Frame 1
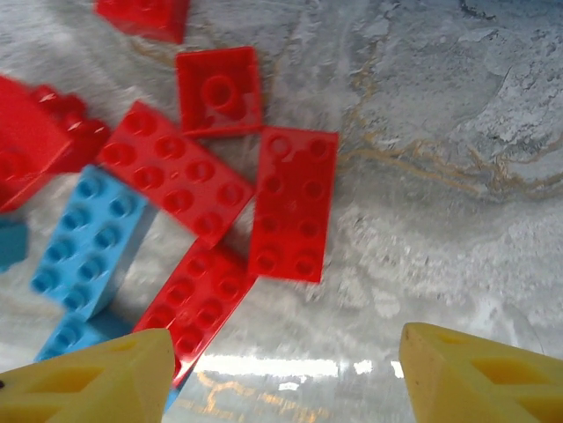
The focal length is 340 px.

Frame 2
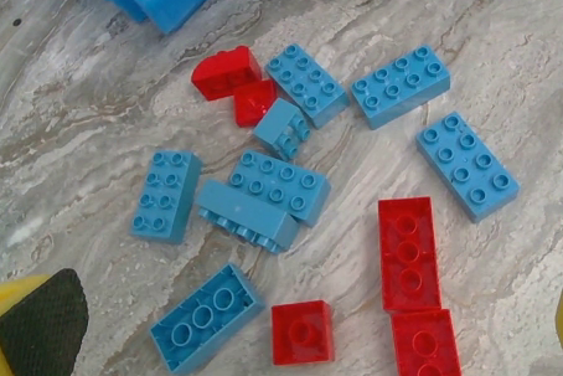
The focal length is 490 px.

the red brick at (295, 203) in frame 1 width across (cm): 3
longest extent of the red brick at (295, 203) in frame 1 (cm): 6
